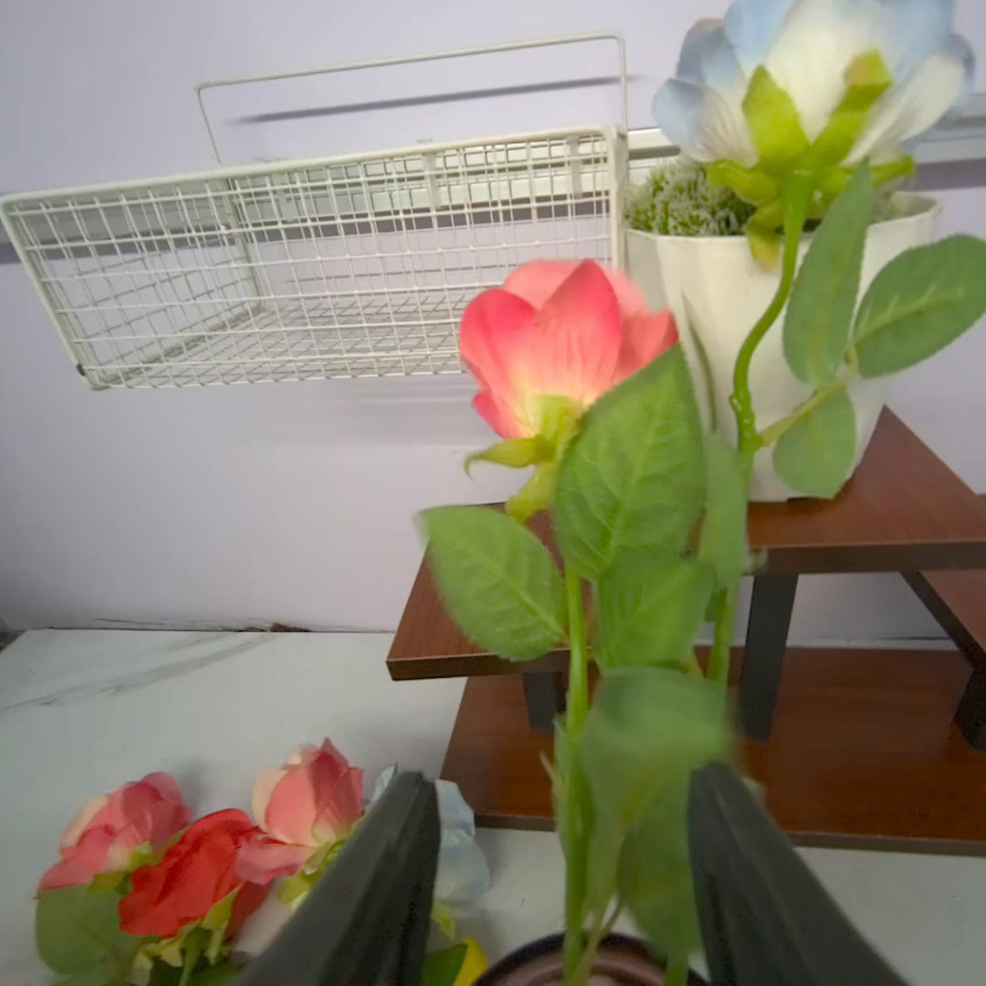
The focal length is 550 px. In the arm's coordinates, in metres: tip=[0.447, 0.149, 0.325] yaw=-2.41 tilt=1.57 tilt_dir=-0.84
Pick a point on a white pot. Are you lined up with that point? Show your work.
White pot: at (696, 275)
Going straight down, the gripper lands: below the image
Offset right in the image ~ 0.061 m
Offset up in the image ~ 0.177 m
Image right, in the arm's axes = (cos(yaw), sin(yaw)) = (cos(-2.41), sin(-2.41)) = (-0.744, -0.668)
Image up, in the arm's axes = (-sin(yaw), cos(yaw)) = (0.668, -0.744)
Move = offset right * image right + offset up * image up = 0.061 * (-0.744, -0.668) + 0.177 * (0.668, -0.744) = (0.073, -0.172) m
Target = tip + move = (0.447, 0.149) + (0.073, -0.172) = (0.520, -0.023) m
Distance to move = sqrt(0.073**2 + (-0.172)**2) = 0.187 m
Lined up (within 0.02 m)? 0.187 >= 0.02, so no
